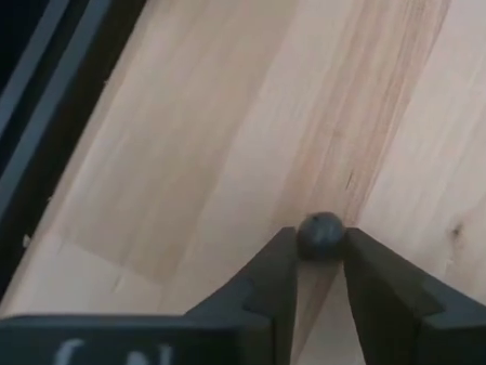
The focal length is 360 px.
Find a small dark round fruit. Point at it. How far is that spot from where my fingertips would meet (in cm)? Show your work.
Where the fingertips would meet: pixel (323, 256), depth ≈ 10.9 cm
Small dark round fruit: pixel (322, 235), depth ≈ 10.3 cm
Ahead = object depth − fingertip depth = 10.3 − 10.9 = -0.6 cm
Right of the fingertips ≈ -0.1 cm
Down from the fingertips ≈ -0.7 cm
Total distance = √(ahead² + right² + down²) = √((-0.6)² + (-0.1)² + (-0.7)²) = 0.9 cm
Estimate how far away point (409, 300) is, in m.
0.07
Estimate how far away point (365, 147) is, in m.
0.11
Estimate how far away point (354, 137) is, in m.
0.11
